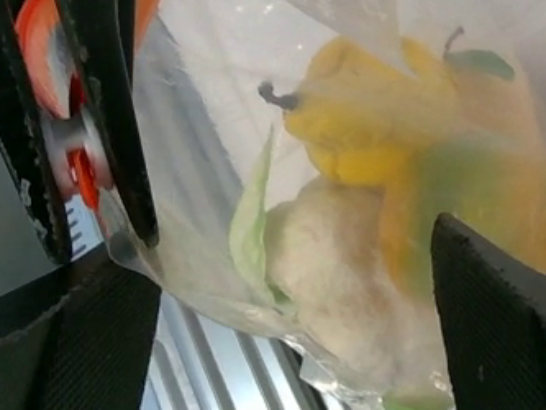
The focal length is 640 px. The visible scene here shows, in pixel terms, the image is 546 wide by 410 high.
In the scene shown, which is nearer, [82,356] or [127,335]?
[82,356]

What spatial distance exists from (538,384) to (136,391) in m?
0.08

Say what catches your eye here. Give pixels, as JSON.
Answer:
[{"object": "yellow pear-shaped fruit", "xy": [364, 120]}]

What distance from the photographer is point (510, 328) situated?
0.10 metres

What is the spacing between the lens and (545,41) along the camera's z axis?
13.11 inches

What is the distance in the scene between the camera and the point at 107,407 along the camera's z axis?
0.372 feet

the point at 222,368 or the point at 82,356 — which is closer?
the point at 82,356

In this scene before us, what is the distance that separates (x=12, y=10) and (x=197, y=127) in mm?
323

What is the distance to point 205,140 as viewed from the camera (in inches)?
16.62

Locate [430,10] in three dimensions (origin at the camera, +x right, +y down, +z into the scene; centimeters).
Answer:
(8.9, -11.0, 35.5)

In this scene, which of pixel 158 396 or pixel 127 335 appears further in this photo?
pixel 158 396

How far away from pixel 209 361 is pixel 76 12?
1.023ft

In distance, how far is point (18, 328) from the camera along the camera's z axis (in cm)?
8.7

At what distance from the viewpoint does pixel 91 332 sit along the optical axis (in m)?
0.10

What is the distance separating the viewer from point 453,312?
13.5 centimetres

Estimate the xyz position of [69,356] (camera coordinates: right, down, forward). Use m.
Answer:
(-0.029, 0.022, 0.095)

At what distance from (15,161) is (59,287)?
2.7 cm

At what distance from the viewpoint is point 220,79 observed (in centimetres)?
42.3
